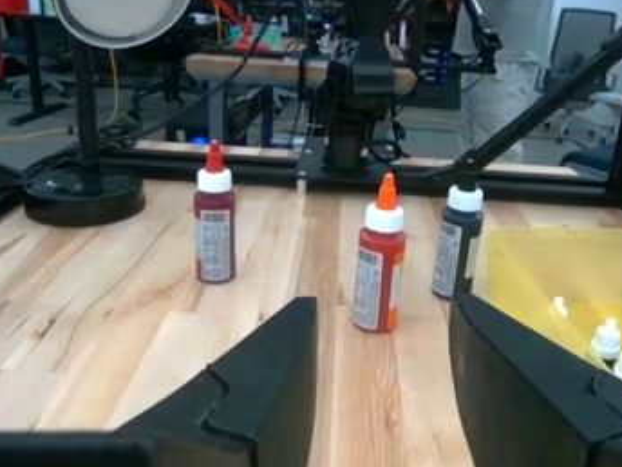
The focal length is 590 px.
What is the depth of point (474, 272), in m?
0.556
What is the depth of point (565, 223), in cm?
71.2
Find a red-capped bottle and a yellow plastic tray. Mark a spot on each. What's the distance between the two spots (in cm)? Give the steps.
Red-capped bottle: pixel (216, 196), depth ≈ 48.1 cm
Yellow plastic tray: pixel (581, 265), depth ≈ 49.7 cm
Offset across the image ≈ 31.3 cm
Depth offset = 49.7 − 48.1 = 1.6 cm
Straight-line distance = √(offset across the image² + depth offset²) = √(31.3² + 1.6²) = 31.3 cm
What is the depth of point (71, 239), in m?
0.570
